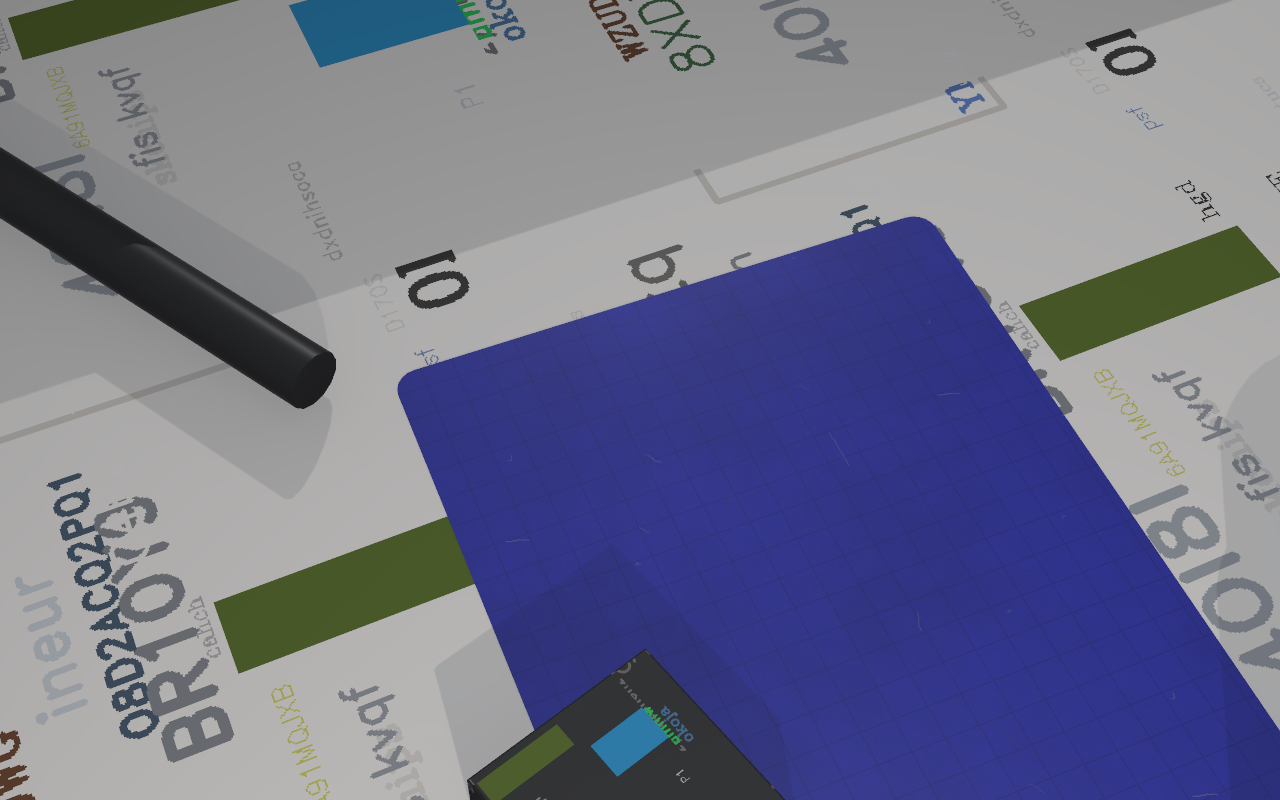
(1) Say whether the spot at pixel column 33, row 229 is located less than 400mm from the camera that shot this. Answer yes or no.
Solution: No
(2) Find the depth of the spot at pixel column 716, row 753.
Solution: Maybe 545mm.
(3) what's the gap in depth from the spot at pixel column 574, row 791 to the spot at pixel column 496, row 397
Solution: The spot at pixel column 496, row 397 is farther by 124mm.
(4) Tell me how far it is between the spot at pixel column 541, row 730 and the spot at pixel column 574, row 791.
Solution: Roughly 24mm.
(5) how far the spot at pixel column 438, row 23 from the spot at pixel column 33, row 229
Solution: My estimate is 210mm.
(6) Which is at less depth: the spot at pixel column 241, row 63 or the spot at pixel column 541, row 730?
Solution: The closer one is the spot at pixel column 541, row 730.
